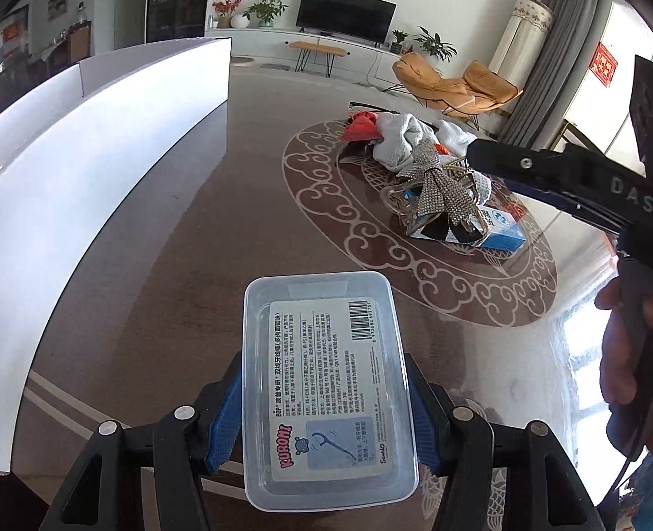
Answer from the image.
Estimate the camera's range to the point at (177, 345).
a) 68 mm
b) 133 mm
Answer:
b)
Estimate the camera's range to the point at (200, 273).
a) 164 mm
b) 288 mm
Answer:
a)
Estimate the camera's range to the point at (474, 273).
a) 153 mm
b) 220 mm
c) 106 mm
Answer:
b)
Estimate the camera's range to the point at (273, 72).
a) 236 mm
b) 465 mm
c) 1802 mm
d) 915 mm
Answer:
b)
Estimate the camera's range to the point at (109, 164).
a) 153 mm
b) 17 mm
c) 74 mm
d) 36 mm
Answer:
a)
